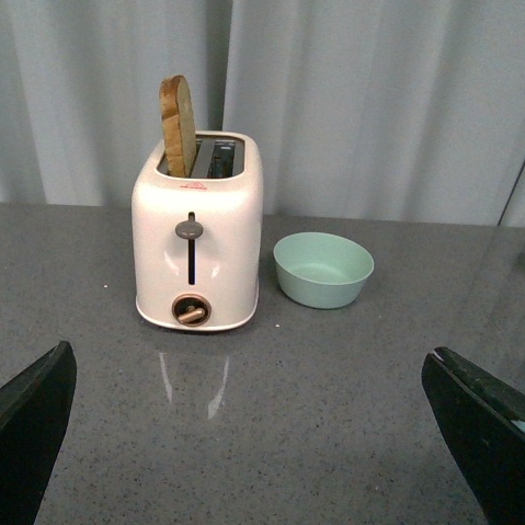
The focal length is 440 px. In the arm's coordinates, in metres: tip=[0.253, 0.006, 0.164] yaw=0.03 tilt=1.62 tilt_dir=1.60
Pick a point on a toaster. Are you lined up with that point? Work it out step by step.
Toaster: at (196, 224)
Spot straight below the gripper: below the picture
Offset right in the picture ≈ -0.013 m
Offset up in the picture ≈ 0.279 m
Picture right, in the arm's axes = (cos(yaw), sin(yaw)) = (cos(0.03), sin(0.03)) = (1.000, 0.030)
Picture up, in the arm's axes = (-sin(yaw), cos(yaw)) = (-0.030, 1.000)
Move = offset right × picture right + offset up × picture up = -0.013 × (1.000, 0.030) + 0.279 × (-0.030, 1.000) = (-0.021, 0.279) m
New position = tip + move = (0.253, 0.006) + (-0.021, 0.279) = (0.232, 0.285) m
Length of the move = √((-0.021)² + 0.279²) = 0.280 m
Lined up (within 0.02 m)? 0.280 ≥ 0.02, so no
